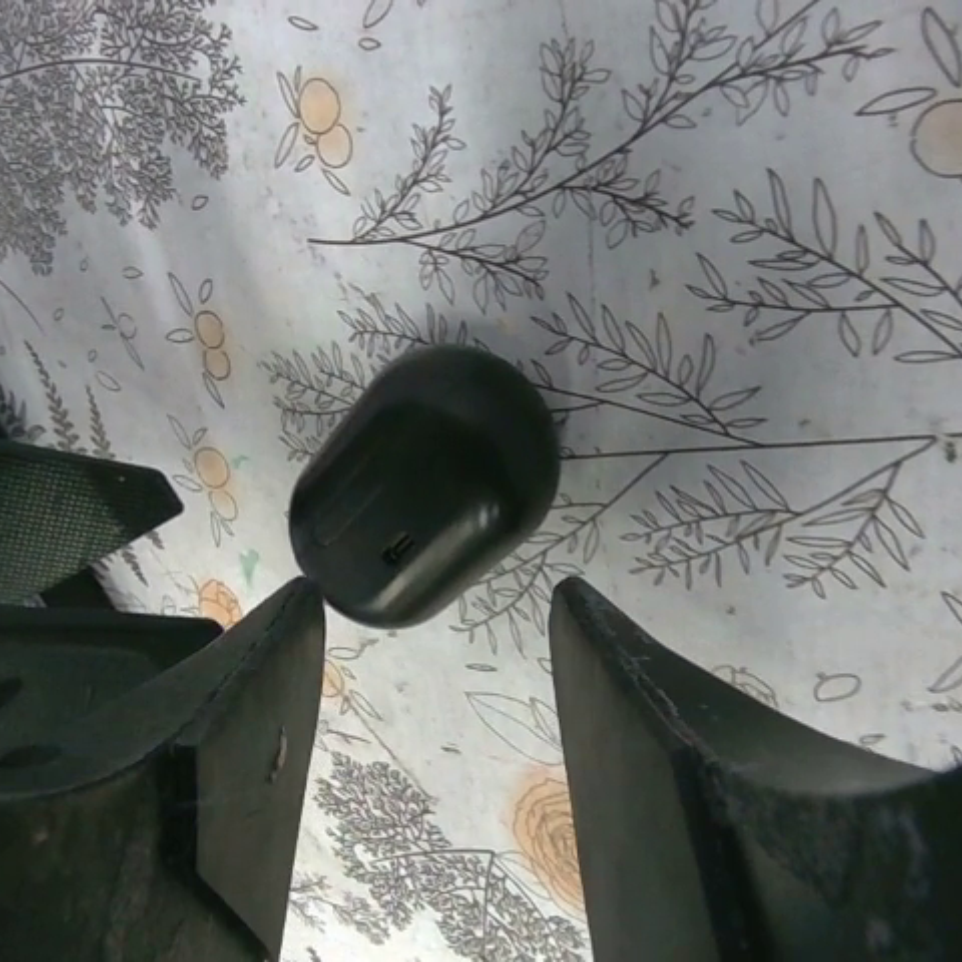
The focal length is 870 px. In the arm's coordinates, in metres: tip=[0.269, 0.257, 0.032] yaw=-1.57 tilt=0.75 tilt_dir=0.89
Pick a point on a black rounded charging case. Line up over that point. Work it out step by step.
Black rounded charging case: pixel (423, 492)
Spot straight below the gripper: (462, 578)
Offset right in the image ≈ -0.005 m
Offset up in the image ≈ 0.017 m
Image right, in the arm's axes = (cos(yaw), sin(yaw)) = (cos(-1.57), sin(-1.57)) = (0.001, -1.000)
Image up, in the arm's axes = (-sin(yaw), cos(yaw)) = (1.000, 0.001)
Move = offset right × image right + offset up × image up = -0.005 × (0.001, -1.000) + 0.017 × (1.000, 0.001) = (0.017, 0.005) m
New position = tip + move = (0.269, 0.257) + (0.017, 0.005) = (0.286, 0.262) m
Length of the move = √(0.017² + 0.005²) = 0.018 m
Lined up to begin with (within 0.02 m)? 0.018 < 0.02, so yes
